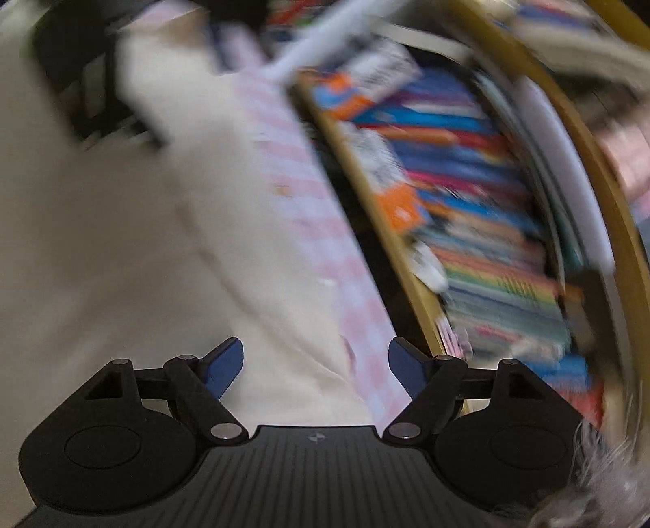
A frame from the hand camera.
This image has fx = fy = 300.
Which one is closer to the lens, the spot at x=556, y=195 or the spot at x=116, y=249, in this image?
=> The spot at x=116, y=249.
Which one is closer to the lens, the spot at x=157, y=364 or the spot at x=313, y=393, in this image?
=> The spot at x=157, y=364.
Which one is closer to the lens, the spot at x=401, y=349 or the spot at x=406, y=155, in this image?
=> The spot at x=401, y=349.
What's the z-distance of the spot at x=417, y=302 from the camera?
=> Approx. 356 millimetres.
What's the 3D distance the spot at x=556, y=195 to the spot at x=116, y=249?
=> Approx. 410 millimetres.
